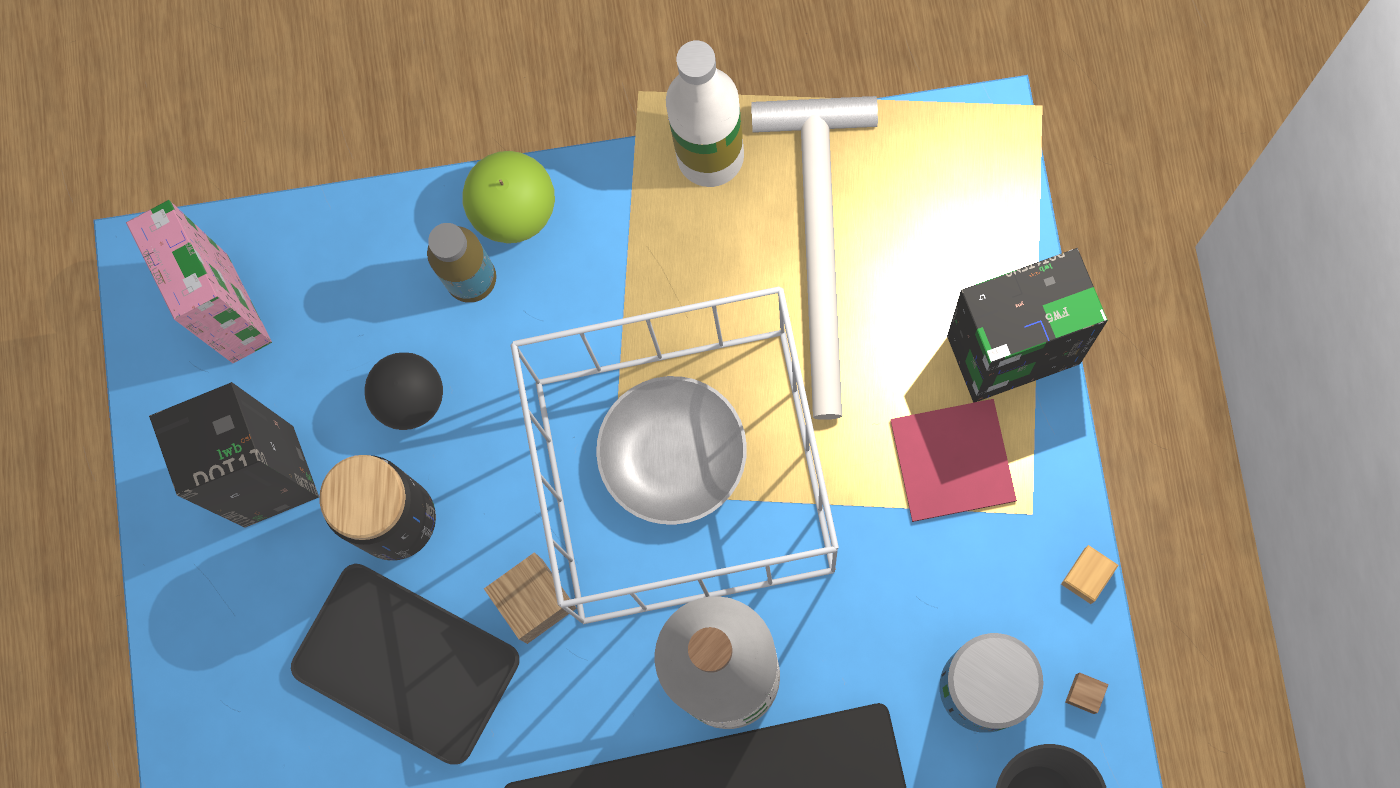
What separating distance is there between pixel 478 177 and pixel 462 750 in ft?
1.593

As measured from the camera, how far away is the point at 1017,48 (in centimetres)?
253.8

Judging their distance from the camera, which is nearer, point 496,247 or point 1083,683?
point 1083,683

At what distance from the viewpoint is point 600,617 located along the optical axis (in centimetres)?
165.1

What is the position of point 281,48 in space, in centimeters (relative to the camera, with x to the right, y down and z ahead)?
(-55.6, -45.9, 259.3)

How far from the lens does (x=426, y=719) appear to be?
1645mm

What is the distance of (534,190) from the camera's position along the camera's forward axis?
1.668 m

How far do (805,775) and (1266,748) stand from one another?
3.116 ft

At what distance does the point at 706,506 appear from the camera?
65.08 inches

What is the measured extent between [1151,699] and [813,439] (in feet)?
3.326

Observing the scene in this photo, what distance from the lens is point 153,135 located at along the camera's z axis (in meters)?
2.578

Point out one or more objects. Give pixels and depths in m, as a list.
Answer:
- block (528,598): 1.612 m

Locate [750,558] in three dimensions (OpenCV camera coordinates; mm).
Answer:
(43, 140, 1661)

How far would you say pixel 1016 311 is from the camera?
1.527 m

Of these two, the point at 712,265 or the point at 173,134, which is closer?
the point at 712,265

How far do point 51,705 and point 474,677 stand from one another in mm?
1008

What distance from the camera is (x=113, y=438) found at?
1.712 metres

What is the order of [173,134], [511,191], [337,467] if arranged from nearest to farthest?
1. [337,467]
2. [511,191]
3. [173,134]
